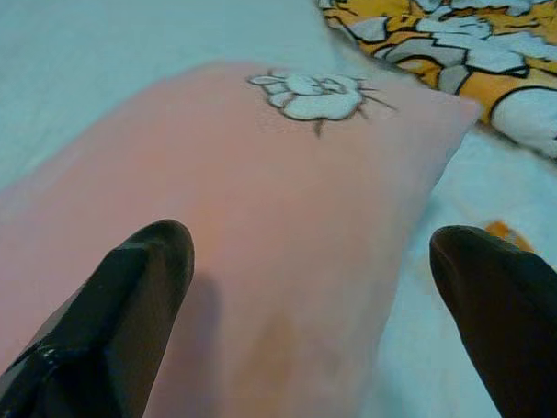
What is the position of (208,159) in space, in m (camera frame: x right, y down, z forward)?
(-0.033, -0.023, 0.175)

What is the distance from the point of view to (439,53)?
0.464m

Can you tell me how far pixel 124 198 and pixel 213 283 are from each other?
0.059m

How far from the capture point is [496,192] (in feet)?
1.186

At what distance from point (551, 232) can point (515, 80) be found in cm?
19.5

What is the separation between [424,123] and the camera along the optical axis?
0.229m

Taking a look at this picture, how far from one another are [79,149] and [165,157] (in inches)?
2.15

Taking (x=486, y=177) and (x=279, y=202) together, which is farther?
(x=486, y=177)

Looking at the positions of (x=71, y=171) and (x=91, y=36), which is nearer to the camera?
(x=71, y=171)

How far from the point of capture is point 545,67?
1.436ft

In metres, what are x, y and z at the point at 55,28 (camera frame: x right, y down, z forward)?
(-0.320, -0.259, 0.533)

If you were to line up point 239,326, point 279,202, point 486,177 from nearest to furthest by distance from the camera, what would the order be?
point 239,326 < point 279,202 < point 486,177

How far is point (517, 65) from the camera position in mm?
431

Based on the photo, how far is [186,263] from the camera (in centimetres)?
10.2

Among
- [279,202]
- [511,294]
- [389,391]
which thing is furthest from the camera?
[389,391]

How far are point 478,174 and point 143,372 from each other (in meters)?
0.387

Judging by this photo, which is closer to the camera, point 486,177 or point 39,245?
point 39,245

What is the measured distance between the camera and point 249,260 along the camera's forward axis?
0.439 ft

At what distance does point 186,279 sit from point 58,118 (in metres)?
0.389

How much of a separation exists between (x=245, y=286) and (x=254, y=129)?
0.093 metres

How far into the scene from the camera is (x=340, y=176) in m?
0.170

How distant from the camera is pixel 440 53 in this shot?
46.4cm

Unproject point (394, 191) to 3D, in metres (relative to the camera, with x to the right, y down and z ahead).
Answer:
(0.058, -0.009, 0.183)
